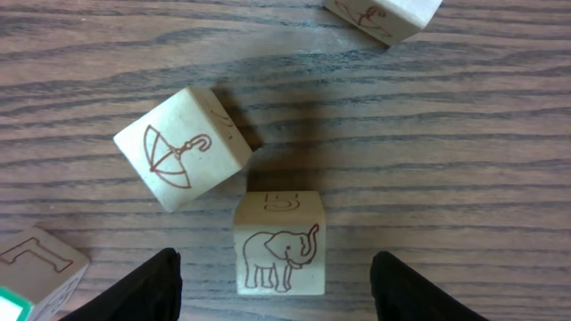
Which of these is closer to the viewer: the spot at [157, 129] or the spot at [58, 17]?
Should be the spot at [157, 129].
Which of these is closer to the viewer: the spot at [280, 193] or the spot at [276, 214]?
Should be the spot at [276, 214].
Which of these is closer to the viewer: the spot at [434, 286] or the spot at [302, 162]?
Should be the spot at [434, 286].
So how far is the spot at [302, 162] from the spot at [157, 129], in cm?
About 5.7 centimetres.
